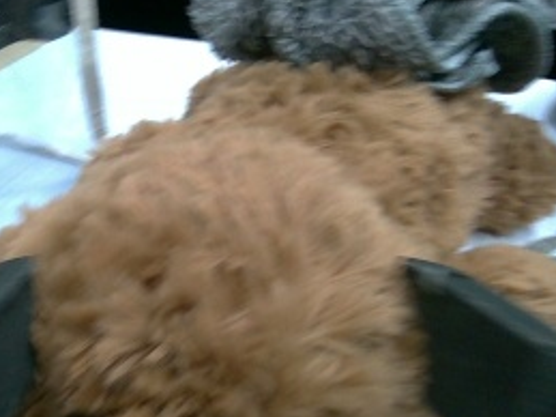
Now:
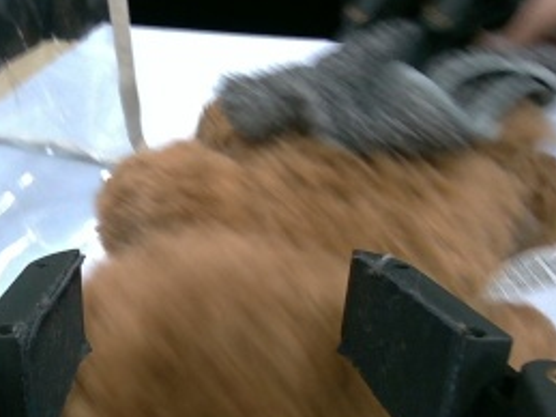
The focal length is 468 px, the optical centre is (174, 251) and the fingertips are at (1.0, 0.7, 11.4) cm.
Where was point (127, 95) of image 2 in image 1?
[85, 78]
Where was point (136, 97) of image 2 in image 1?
[95, 81]
